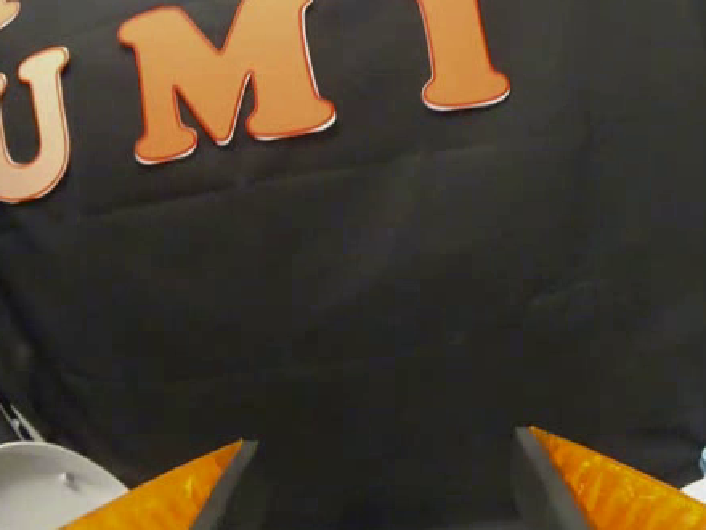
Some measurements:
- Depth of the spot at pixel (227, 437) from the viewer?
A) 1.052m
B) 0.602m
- A)
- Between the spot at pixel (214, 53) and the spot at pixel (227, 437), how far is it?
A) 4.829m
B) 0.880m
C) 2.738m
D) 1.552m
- B)
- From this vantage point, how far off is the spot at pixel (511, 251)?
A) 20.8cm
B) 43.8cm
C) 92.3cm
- C)
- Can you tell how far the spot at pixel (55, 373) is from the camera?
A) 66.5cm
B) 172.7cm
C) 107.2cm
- C)
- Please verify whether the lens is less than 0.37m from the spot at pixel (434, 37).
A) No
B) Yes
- A)
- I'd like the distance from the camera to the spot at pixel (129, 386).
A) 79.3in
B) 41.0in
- B)
